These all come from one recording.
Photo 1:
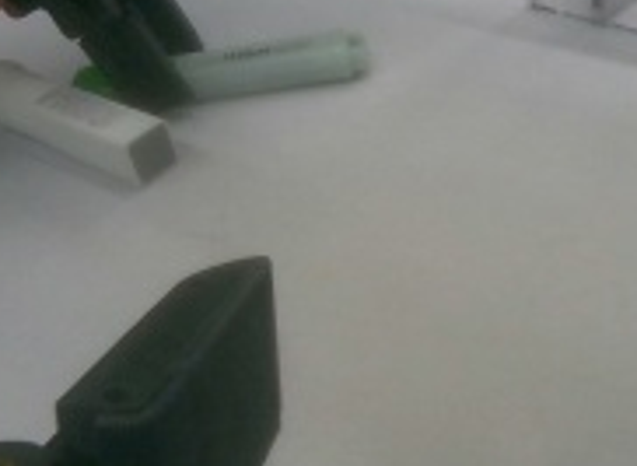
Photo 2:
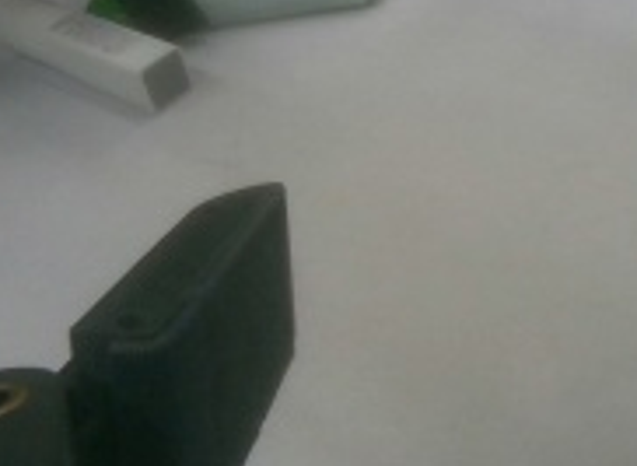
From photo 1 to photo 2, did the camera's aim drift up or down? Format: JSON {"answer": "down"}
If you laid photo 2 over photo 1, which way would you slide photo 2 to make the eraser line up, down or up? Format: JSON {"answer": "down"}
